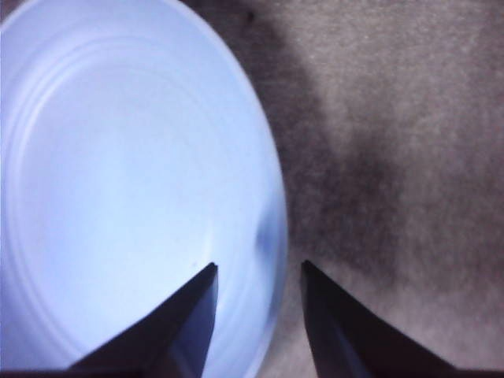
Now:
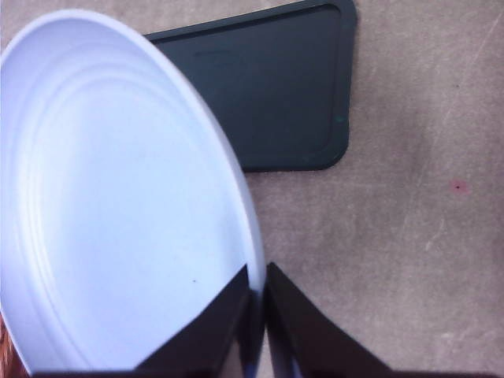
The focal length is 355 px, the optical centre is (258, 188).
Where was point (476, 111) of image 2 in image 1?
out of view
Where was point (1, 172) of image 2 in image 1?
out of view
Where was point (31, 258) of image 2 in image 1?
out of view
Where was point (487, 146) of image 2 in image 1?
out of view
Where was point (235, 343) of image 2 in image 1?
on the gripper
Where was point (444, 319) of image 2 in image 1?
out of view
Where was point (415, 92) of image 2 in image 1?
out of view
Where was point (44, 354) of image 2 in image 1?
out of view
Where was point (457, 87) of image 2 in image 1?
out of view
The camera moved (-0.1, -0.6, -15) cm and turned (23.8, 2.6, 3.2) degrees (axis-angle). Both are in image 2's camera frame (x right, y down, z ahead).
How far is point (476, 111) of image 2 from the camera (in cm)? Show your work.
Same point in image 1: out of view, so can't triangulate
Depth by eye ≈ 25.0 cm
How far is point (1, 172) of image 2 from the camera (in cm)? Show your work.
Same point in image 1: out of view, so can't triangulate
Depth by eye ≈ 20.2 cm
